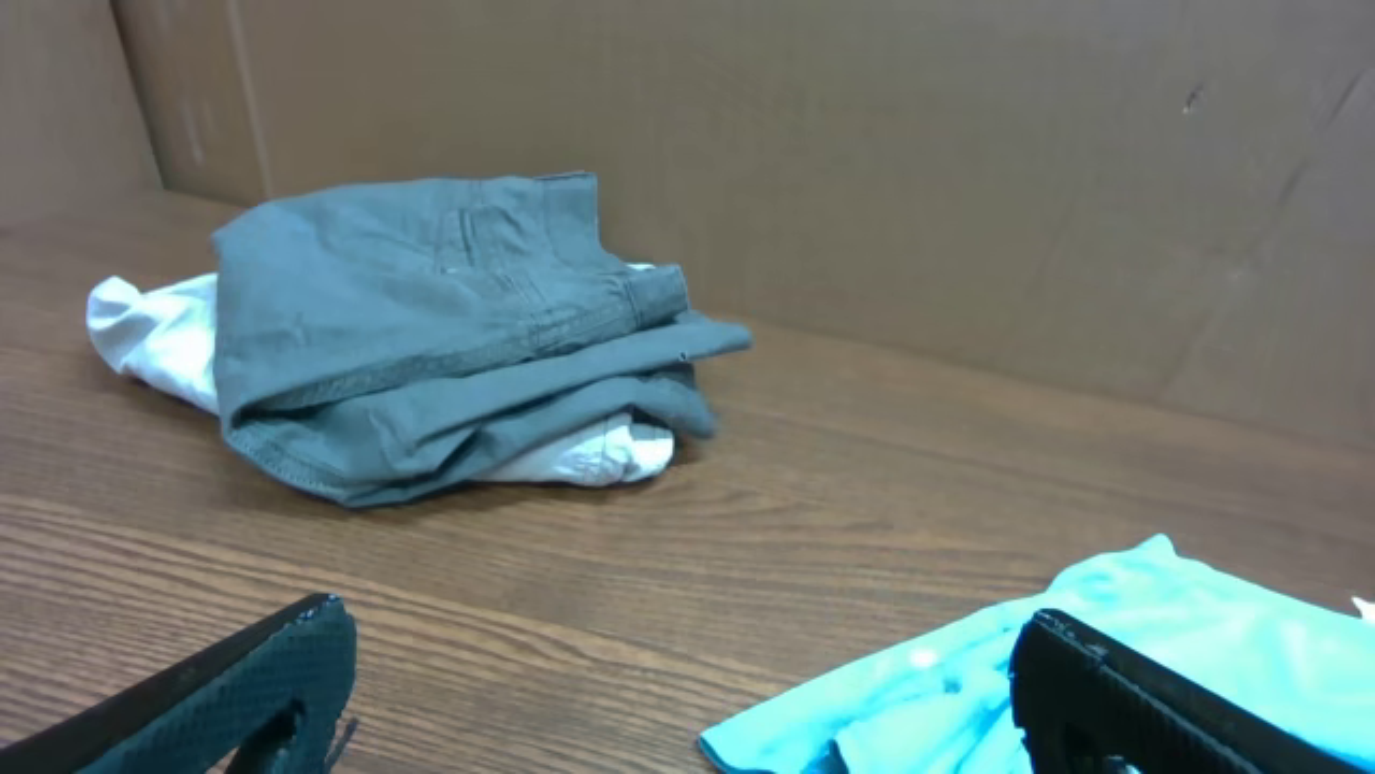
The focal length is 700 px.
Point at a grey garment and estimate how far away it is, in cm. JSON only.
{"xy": [441, 332], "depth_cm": 36.4}
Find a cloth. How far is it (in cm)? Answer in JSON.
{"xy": [909, 710], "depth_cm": 27.8}
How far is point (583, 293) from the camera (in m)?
0.414
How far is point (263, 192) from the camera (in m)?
0.625
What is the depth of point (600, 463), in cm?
35.7
